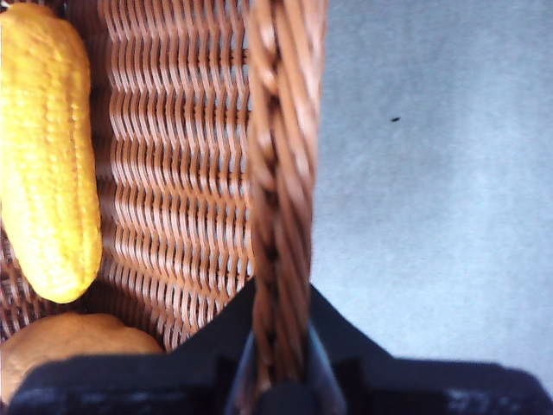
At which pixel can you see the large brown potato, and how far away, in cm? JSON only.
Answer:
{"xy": [68, 351], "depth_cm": 19.6}

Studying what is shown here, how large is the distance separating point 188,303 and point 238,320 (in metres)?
0.106

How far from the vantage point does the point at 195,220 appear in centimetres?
18.4

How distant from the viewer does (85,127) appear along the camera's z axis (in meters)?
0.199

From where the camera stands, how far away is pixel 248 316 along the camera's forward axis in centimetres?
9.6

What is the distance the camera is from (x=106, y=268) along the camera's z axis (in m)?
0.220

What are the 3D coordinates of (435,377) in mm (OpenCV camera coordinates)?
(22, 24, 56)

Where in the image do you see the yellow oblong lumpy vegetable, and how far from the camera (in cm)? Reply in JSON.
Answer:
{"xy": [47, 148], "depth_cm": 18.6}

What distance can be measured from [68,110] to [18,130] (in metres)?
0.023

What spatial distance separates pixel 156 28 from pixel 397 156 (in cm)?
16.6

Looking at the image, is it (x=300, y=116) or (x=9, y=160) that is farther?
(x=9, y=160)

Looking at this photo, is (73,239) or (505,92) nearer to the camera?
(73,239)

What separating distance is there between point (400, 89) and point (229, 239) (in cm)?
15.7

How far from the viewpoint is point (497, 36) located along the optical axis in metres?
0.235

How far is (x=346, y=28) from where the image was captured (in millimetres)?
254

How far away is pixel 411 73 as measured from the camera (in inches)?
9.86

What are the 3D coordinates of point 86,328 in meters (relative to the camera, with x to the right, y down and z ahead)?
(-0.104, 0.065, 0.207)

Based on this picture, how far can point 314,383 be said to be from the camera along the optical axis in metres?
0.082

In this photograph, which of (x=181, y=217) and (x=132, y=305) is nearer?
(x=181, y=217)
